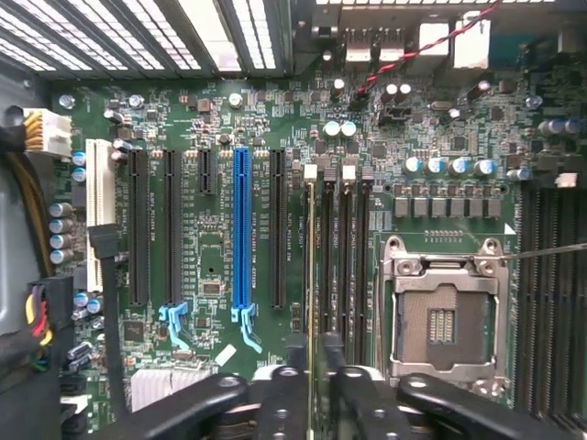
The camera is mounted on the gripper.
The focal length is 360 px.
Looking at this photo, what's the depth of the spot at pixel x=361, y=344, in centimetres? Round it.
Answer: It's roughly 21cm from the lens.
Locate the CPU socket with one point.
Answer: x=443, y=316
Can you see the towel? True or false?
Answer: false
